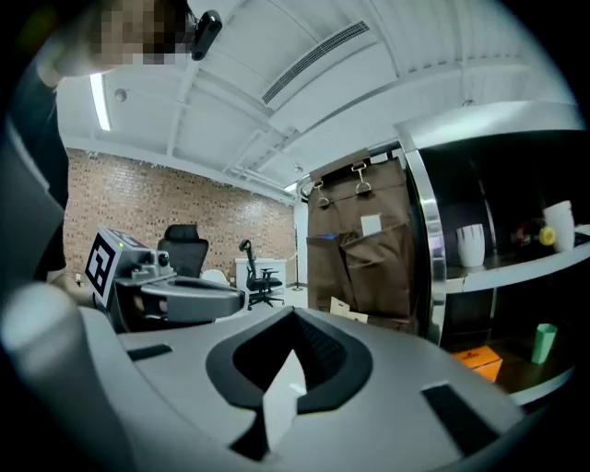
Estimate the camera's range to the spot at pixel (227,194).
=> 112.4 in
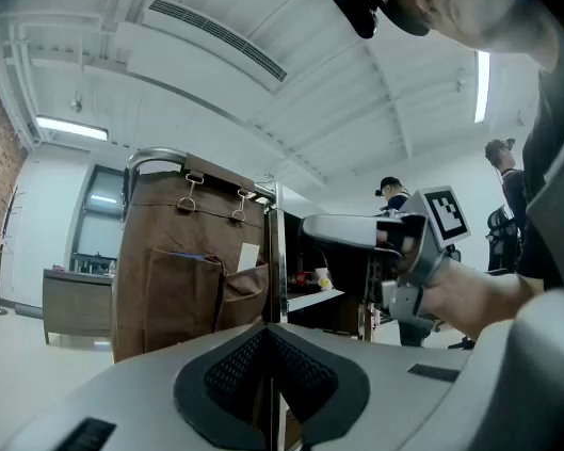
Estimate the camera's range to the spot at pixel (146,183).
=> 9.1 in
